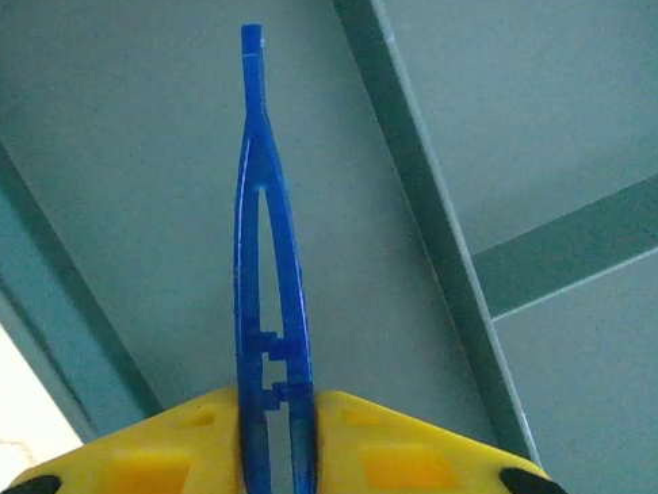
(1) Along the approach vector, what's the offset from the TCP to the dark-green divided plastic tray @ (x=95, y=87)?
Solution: 3.5 centimetres.
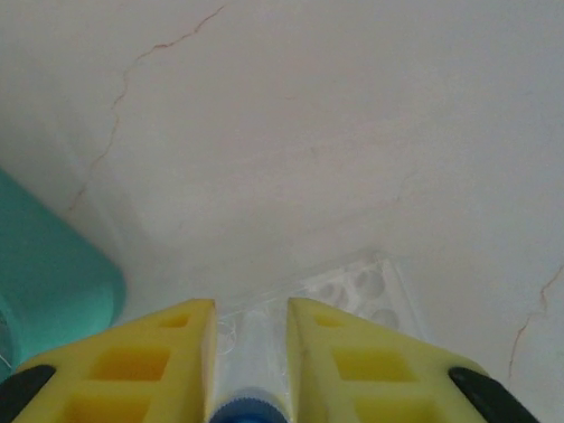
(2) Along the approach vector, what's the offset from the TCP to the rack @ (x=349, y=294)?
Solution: 11.4 centimetres.
